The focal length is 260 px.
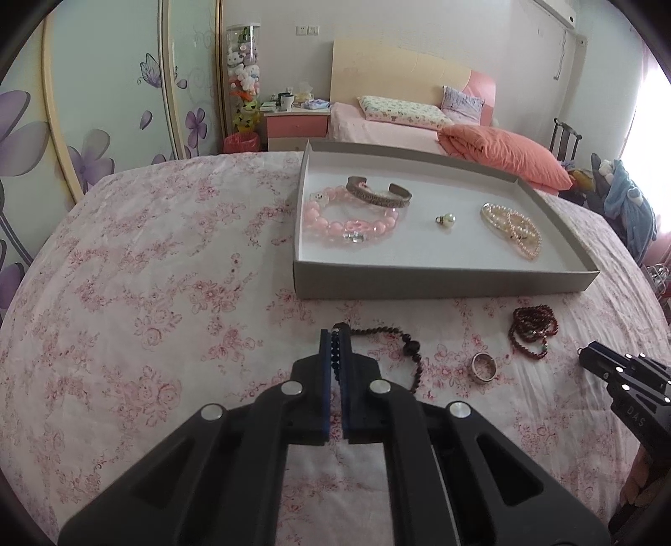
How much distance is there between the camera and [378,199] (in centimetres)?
22.4

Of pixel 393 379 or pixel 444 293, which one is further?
pixel 444 293

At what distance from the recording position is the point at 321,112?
1.53 meters

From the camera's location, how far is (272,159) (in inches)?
12.33

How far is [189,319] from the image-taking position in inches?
5.87

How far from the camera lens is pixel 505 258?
21.4 cm

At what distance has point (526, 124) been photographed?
1.81 metres

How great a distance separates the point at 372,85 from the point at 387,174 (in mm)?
1890

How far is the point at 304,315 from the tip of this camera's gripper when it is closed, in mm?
37

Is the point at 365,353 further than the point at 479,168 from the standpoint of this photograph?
No

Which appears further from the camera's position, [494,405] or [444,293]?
[444,293]

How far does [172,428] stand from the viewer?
0.10 metres

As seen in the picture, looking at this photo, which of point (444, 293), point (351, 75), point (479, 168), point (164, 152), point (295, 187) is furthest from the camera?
point (351, 75)

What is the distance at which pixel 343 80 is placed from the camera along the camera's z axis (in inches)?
61.52

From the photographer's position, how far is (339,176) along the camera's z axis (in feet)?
0.92

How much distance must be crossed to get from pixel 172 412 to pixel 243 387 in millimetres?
47

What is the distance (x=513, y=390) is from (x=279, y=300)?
172 millimetres

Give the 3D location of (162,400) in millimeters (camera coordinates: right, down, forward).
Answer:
(-99, 73, 111)

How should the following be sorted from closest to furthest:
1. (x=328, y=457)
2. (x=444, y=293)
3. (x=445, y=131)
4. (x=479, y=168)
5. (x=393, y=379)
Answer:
(x=328, y=457), (x=393, y=379), (x=444, y=293), (x=479, y=168), (x=445, y=131)

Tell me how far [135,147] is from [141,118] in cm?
14.5

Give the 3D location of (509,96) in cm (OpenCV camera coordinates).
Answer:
(170.7, -173.0, 161.2)

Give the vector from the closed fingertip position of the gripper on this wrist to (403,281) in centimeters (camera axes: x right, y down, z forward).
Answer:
(4.3, -3.0, 2.5)

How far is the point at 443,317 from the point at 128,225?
0.31 m

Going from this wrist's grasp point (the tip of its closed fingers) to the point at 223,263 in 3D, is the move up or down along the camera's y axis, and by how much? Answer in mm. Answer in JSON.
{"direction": "up", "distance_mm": 43}

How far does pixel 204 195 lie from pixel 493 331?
0.997 ft

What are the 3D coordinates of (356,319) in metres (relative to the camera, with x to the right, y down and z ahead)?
(0.014, 0.029, 0.162)

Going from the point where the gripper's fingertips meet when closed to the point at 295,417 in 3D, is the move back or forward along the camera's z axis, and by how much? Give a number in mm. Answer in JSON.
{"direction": "back", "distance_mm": 67}
